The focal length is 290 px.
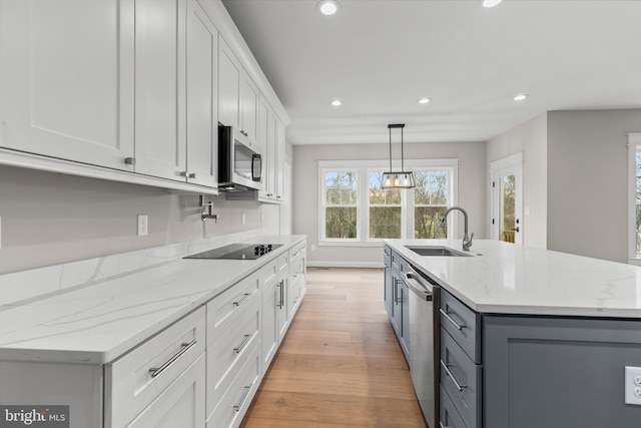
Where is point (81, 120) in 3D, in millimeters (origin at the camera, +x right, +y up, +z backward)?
(-806, 314, -974)

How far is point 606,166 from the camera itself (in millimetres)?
4230

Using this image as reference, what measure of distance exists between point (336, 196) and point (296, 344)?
13.6ft

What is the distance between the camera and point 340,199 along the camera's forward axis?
6473 mm

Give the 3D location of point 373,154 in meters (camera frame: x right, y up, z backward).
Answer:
(1.14, 1.29, -6.28)

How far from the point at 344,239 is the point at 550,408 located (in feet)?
17.8

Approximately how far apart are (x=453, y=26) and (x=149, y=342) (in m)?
2.86

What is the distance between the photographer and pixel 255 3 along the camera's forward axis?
208 centimetres

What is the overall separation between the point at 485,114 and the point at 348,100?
2.25 metres

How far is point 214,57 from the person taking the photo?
6.29 ft

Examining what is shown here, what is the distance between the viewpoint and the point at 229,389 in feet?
4.59

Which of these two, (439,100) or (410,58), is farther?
(439,100)

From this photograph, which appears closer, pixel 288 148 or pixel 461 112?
pixel 461 112

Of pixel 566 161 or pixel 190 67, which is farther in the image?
pixel 566 161

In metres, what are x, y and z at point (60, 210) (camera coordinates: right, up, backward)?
(-1.08, 0.01, -1.20)

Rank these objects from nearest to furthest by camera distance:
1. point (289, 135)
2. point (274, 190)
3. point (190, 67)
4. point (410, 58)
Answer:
point (190, 67) → point (410, 58) → point (274, 190) → point (289, 135)

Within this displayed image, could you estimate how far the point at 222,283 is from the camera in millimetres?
1276

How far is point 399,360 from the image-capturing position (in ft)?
7.91

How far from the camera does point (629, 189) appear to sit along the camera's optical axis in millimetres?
4191

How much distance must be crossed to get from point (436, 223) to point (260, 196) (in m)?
4.57

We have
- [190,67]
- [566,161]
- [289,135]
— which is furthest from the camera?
[289,135]

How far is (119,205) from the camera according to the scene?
1521 mm

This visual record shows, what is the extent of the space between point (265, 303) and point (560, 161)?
15.6 feet
